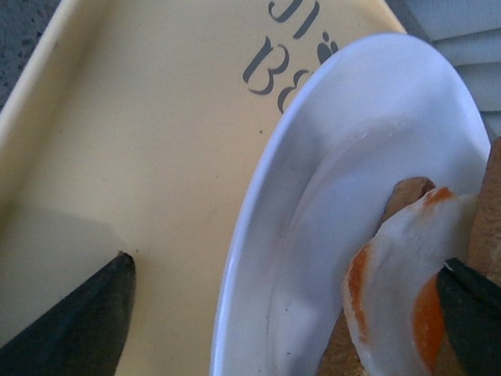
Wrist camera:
In the camera frame (x right, y up, z backward), what are the coordinates of the fried egg if the origin is placed at the point where the gripper's fingertips meet? Use metres.
Answer: (0.040, -0.021, -0.034)
